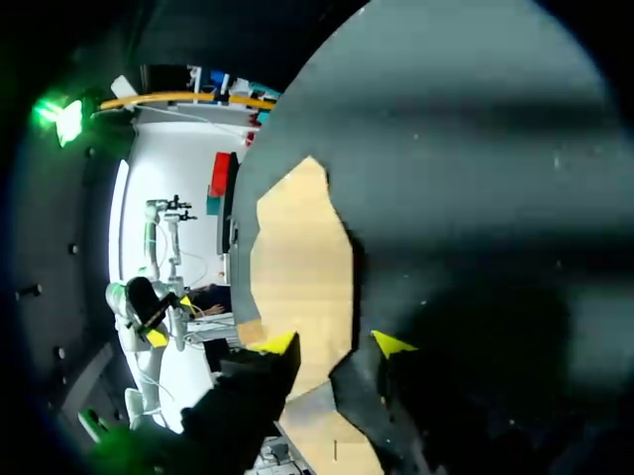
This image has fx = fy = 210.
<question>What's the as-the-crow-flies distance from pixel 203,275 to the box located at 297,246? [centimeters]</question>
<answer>309.8</answer>
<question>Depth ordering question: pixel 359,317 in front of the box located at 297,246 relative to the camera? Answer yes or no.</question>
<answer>yes</answer>
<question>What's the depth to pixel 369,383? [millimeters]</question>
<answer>112</answer>
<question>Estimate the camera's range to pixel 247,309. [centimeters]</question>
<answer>44.6</answer>
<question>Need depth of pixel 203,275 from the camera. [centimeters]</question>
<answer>264.4</answer>
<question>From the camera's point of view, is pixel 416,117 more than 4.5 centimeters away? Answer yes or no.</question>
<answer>yes</answer>
